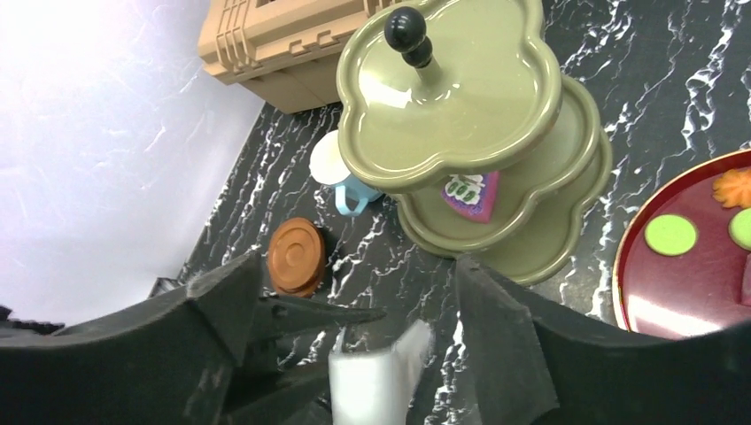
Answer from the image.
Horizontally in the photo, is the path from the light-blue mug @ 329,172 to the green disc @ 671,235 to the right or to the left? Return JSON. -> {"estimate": "right"}
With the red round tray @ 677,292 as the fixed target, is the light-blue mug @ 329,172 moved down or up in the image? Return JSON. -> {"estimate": "down"}
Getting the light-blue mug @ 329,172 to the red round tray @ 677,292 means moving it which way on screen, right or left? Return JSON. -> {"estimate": "right"}
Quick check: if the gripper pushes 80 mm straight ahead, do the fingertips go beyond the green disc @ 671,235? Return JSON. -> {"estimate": false}
